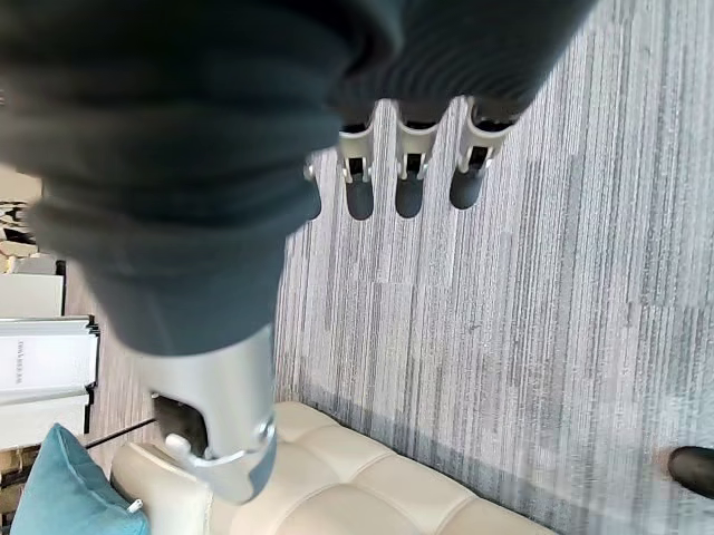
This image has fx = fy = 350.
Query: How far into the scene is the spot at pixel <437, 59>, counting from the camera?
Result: That's 0.066 metres.
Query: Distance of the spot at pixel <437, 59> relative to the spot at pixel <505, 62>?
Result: Looks like 0.015 metres.
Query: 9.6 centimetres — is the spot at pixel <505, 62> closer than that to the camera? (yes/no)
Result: Yes
